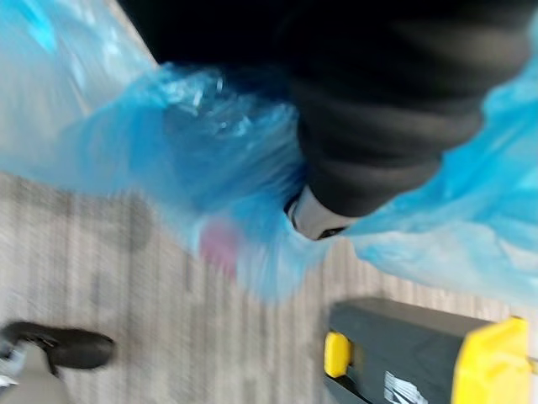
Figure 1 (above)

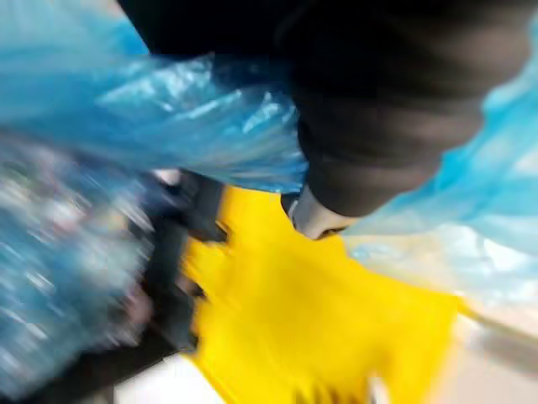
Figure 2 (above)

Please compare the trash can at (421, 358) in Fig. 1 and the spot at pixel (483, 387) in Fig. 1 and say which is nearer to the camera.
spot at pixel (483, 387) in Fig. 1
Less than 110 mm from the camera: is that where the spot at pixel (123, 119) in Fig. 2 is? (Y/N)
Y.
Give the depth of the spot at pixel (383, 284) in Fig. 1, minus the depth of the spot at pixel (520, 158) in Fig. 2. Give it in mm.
950
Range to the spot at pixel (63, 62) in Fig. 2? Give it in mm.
72
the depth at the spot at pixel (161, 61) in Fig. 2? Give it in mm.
67
